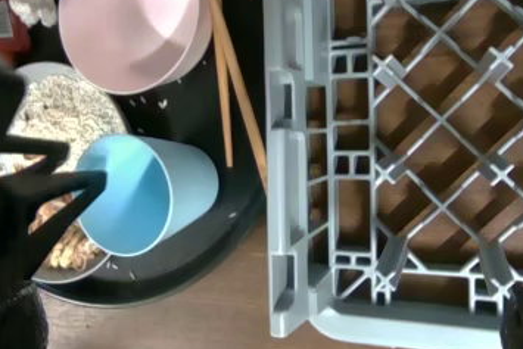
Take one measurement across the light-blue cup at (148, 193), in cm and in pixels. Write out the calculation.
True size: about 7.2 cm
Opposite edges: (148, 137), (148, 249)
Size in pixels = 249 - 137 = 112 px
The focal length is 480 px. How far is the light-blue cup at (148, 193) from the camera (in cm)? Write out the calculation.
Distance = focal length * true size / size in pixels = 480 * 7.2 / 112 = 30.9 cm
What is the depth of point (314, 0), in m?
0.292
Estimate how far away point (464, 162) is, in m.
0.306
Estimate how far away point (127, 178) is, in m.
0.327
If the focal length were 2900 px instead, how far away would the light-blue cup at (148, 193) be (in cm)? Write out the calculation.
Distance = focal length * true size / size in pixels = 2900 * 7.2 / 112 = 186.4 cm
